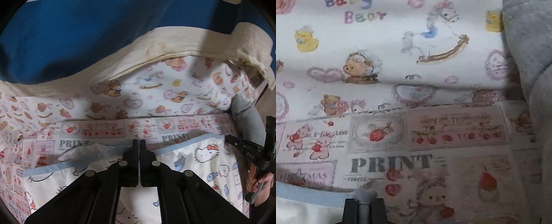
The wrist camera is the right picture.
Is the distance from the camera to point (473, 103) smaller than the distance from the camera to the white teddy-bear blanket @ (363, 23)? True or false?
false
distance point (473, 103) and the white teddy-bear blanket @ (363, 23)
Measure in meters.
0.10
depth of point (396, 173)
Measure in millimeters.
138
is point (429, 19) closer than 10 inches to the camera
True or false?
true
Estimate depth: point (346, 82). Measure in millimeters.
170
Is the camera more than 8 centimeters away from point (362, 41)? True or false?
true
